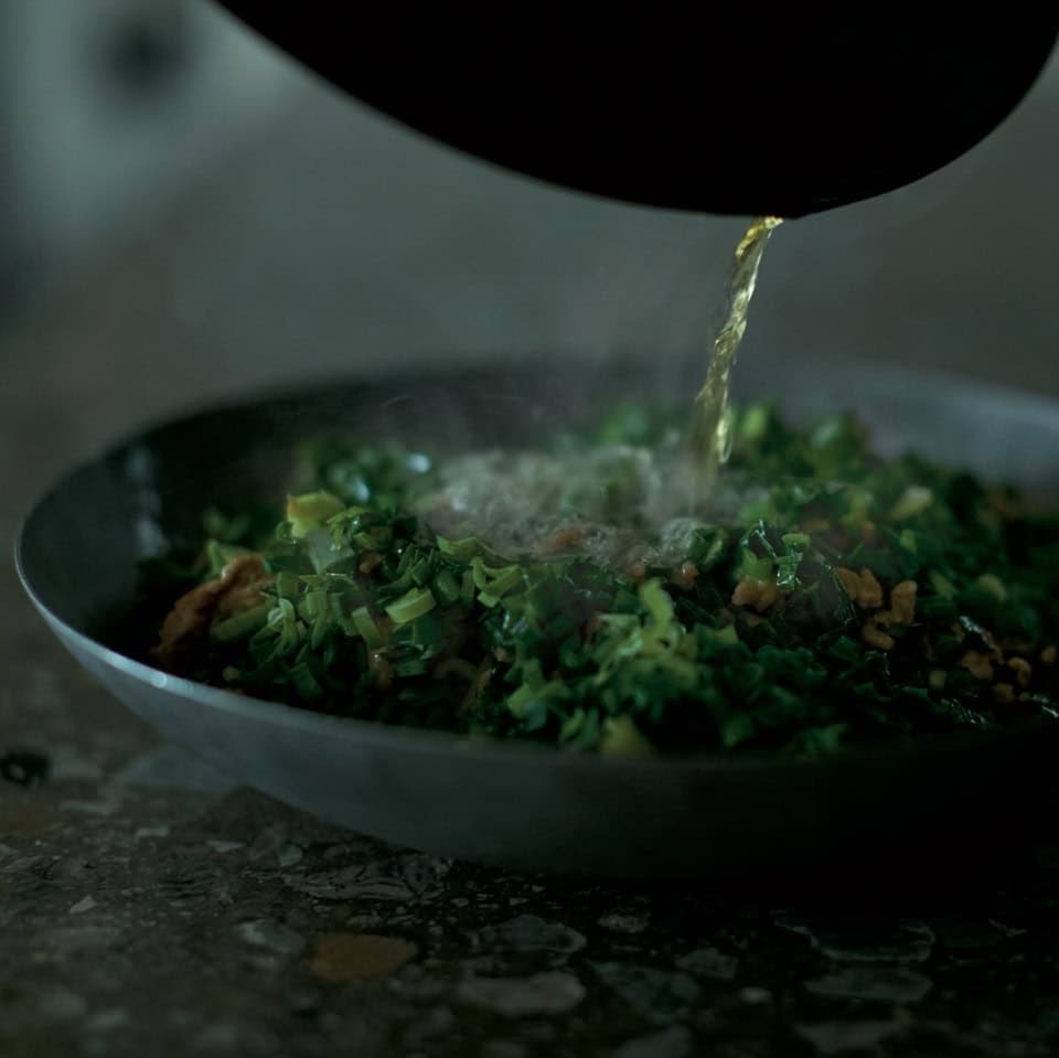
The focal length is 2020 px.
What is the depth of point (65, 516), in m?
0.451
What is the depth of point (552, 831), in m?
0.352
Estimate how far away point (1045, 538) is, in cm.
48.6
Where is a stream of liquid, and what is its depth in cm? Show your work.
Pixel: (724, 360)
Opposite edges: (697, 499), (759, 218)
Size in the image = √((759 − 697)² + (499 − 218)²) = 288 px
True size ≈ 6.5 cm
Depth = focal length × true size / size in the image = 2020 × 6.5 / 288 = 45.6 cm
